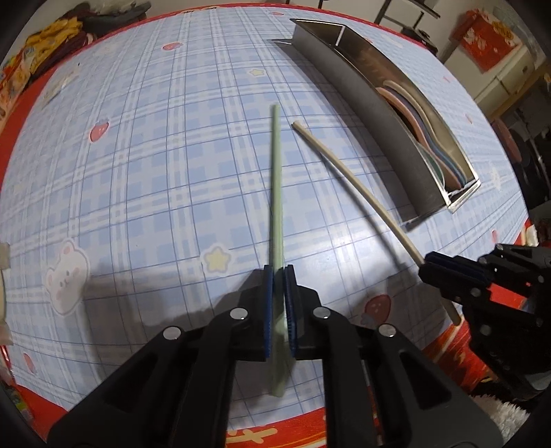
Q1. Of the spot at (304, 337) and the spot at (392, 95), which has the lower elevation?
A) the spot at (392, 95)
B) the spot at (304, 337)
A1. A

